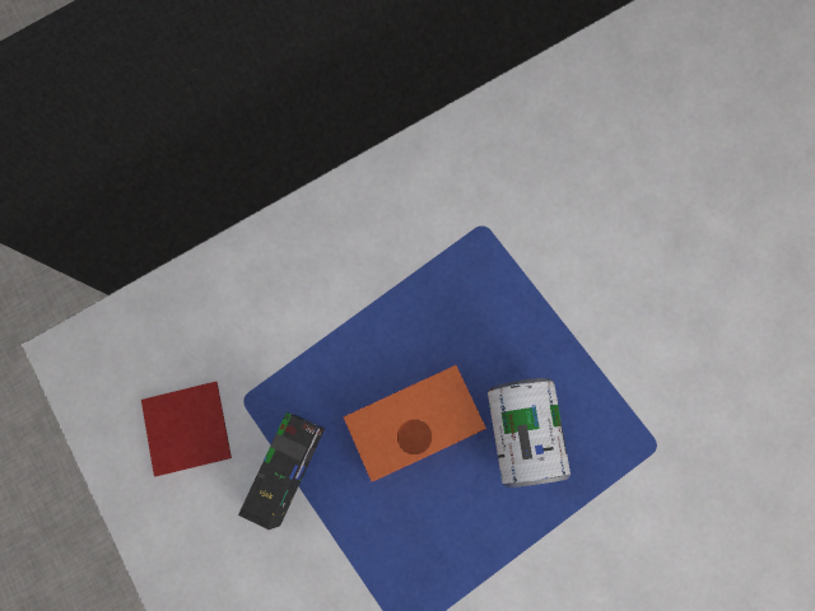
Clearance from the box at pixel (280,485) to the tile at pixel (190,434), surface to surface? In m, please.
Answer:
0.048
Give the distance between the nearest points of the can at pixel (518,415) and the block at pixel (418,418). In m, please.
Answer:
0.009
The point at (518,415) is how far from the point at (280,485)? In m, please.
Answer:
0.267
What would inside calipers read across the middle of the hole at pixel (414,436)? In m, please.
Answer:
0.039
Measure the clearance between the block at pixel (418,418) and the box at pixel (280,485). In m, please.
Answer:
0.027
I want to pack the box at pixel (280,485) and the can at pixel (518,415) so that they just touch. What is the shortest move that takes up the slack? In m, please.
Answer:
0.191
